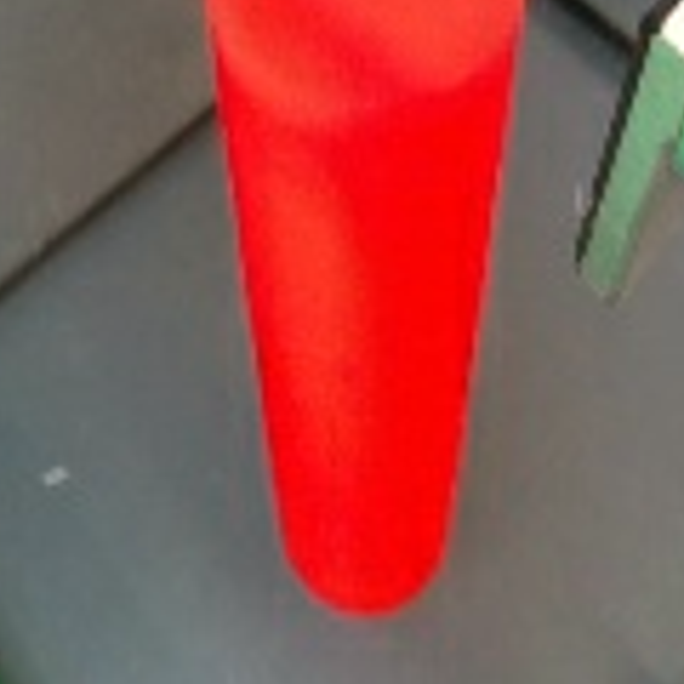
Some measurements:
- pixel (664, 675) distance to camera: 24.1 centimeters.
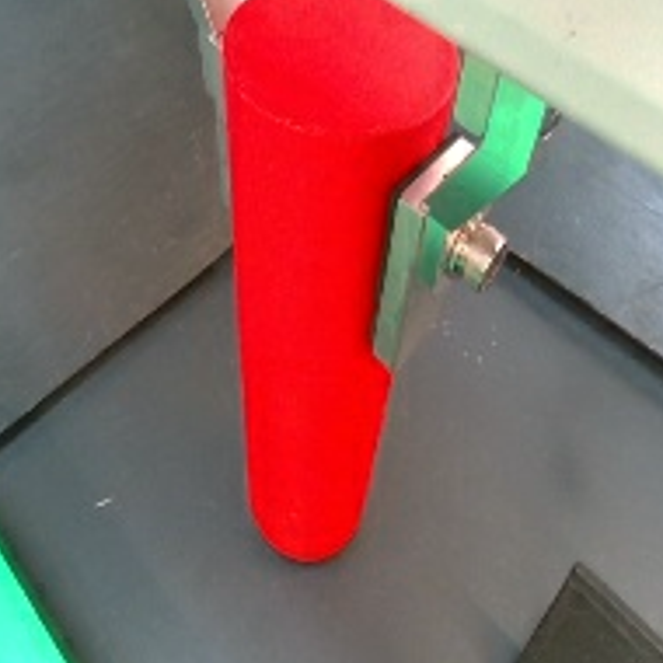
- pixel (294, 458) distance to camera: 17.4 centimeters.
